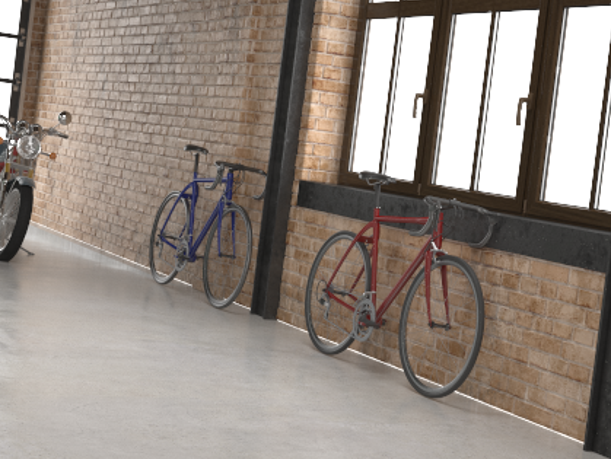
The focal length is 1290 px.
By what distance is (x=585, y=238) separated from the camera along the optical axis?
5679 millimetres

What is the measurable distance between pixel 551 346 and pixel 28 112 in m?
9.14

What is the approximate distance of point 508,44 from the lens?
6.78m

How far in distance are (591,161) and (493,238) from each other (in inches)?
23.7

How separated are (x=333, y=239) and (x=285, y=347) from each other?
0.66 meters

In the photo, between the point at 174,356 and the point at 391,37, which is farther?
the point at 391,37

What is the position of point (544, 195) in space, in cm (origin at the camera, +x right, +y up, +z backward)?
(119, 17, -641)

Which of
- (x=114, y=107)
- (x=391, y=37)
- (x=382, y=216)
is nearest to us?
(x=382, y=216)

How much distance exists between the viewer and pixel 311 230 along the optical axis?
800 centimetres

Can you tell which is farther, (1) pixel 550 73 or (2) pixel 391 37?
(2) pixel 391 37

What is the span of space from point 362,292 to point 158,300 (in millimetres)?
1761

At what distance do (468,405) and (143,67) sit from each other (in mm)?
5646

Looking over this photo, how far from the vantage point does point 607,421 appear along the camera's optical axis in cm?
540

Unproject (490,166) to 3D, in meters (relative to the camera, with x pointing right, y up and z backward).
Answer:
(0.99, 0.33, -6.84)

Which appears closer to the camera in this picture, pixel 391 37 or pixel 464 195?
pixel 464 195

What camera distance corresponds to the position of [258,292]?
847 cm

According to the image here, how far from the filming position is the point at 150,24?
10848mm

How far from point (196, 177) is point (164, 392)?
3.75 m

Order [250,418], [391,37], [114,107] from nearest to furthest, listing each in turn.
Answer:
[250,418], [391,37], [114,107]

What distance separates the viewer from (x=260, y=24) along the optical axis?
8920mm

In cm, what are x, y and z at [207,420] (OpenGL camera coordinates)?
(-39, -76, -520)

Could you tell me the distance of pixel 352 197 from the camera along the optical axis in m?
7.56

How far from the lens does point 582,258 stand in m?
5.68
